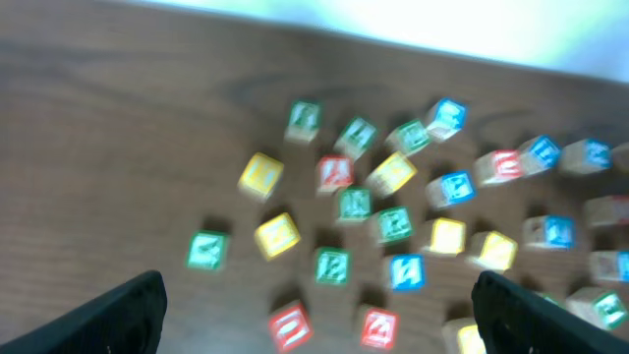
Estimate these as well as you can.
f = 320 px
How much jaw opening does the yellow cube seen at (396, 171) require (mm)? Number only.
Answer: 30
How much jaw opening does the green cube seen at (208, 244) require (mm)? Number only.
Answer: 32
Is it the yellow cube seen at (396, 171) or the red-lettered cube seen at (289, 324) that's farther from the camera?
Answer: yellow cube
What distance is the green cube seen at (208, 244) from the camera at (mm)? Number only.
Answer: 286
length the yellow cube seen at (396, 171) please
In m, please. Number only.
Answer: 0.048
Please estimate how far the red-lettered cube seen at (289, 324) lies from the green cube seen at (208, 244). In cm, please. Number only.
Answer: 10.0
